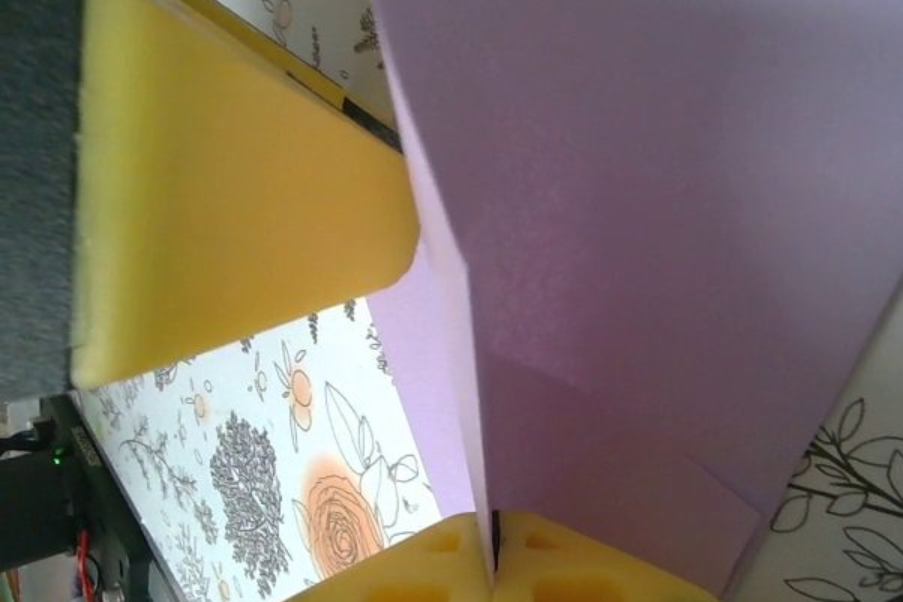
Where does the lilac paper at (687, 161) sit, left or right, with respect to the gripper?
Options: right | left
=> right
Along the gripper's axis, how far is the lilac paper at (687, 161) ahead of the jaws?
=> 0.011 m
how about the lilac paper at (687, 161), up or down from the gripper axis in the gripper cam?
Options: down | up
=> up
